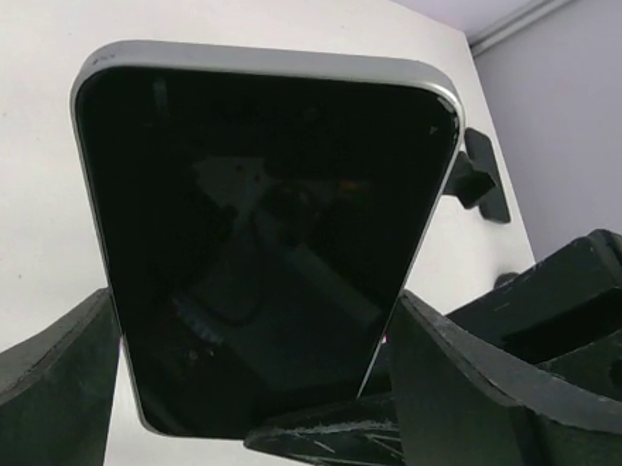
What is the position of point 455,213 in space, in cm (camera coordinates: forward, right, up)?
(76.2, 19.3, 2.5)

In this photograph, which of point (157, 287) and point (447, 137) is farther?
point (157, 287)

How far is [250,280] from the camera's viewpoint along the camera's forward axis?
0.420 ft

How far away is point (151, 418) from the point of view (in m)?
0.17

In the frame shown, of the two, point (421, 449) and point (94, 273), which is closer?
point (421, 449)

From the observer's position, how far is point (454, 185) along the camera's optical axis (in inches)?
13.99

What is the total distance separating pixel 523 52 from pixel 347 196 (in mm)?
956

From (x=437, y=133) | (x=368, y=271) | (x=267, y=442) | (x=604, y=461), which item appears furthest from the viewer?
(x=267, y=442)

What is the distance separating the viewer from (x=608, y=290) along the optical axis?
16.1 cm

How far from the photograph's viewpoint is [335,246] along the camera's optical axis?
0.397 feet

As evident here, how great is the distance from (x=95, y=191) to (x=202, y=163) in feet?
0.08

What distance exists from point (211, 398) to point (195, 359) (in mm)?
22

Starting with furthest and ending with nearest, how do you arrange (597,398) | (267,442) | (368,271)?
1. (267,442)
2. (368,271)
3. (597,398)

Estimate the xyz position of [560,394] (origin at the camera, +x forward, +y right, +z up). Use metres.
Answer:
(0.081, 0.035, -0.023)

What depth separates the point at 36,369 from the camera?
0.285 ft

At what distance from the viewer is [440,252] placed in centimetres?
70.7

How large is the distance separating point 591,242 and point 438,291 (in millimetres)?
516

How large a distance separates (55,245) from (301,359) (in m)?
0.28

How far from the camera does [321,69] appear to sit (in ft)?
0.31

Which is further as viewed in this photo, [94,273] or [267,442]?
[94,273]

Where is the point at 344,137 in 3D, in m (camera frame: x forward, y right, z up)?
(0.102, 0.006, 0.017)

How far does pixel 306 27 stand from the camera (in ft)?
2.14

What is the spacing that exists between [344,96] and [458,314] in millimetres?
115
